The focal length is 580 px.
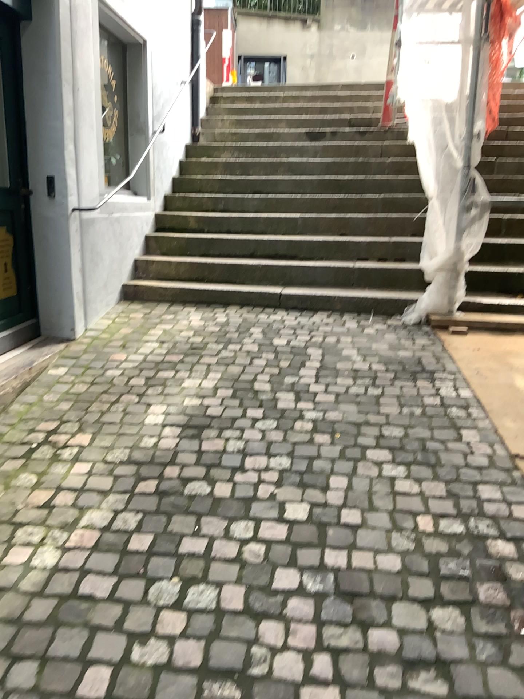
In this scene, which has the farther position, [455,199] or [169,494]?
[455,199]

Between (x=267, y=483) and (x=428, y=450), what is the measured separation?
720mm

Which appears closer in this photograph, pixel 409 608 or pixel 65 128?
pixel 409 608

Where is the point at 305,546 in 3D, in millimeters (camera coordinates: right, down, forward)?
(151, 687, 1957)

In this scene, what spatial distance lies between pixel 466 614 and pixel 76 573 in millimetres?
1193

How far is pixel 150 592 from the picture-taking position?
1.77 meters

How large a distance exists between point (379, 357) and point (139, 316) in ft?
5.64

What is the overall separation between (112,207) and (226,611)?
315 centimetres

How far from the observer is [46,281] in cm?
360

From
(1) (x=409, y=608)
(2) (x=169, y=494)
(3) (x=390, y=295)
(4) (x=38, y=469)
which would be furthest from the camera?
(3) (x=390, y=295)

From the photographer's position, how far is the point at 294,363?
3346 mm

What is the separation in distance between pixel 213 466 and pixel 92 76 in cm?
273

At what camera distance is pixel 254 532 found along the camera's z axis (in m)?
2.02

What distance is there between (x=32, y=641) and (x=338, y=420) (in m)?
1.57

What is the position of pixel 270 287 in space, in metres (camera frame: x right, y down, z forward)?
(0.07, -0.43, 4.55)

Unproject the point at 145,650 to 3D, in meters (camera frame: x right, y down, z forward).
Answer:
(-0.31, 0.83, 1.58)

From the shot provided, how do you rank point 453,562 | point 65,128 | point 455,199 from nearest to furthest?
point 453,562
point 65,128
point 455,199

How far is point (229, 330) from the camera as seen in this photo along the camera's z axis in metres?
3.84

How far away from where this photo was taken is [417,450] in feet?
8.14

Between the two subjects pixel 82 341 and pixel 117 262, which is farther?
pixel 117 262

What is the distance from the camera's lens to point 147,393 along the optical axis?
119 inches

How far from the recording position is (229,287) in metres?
4.57

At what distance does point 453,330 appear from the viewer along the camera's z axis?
3736 millimetres
